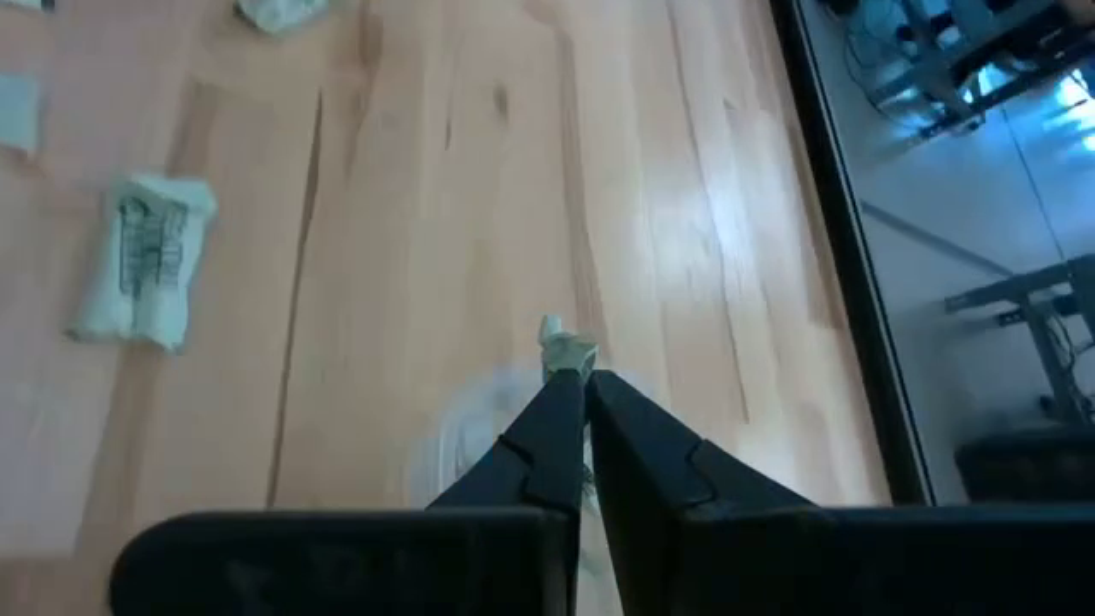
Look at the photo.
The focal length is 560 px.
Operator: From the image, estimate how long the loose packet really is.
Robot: 51 mm.
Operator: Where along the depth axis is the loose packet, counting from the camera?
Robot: 165 mm.
